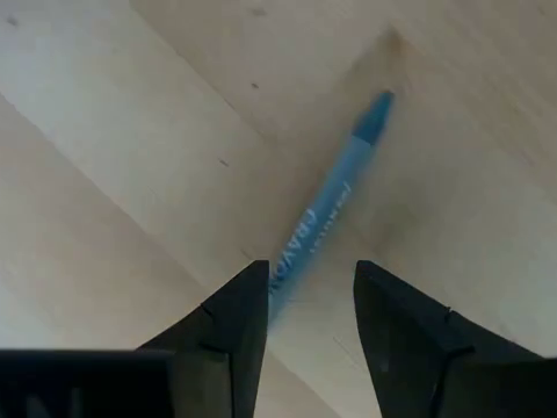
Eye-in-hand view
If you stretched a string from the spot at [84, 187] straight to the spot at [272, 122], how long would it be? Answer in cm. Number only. 6.3
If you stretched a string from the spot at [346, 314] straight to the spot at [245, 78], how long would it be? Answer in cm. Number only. 7.9
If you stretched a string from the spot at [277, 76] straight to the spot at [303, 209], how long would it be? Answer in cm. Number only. 4.0
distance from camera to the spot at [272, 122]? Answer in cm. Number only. 11.2
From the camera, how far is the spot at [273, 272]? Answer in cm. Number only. 11.9
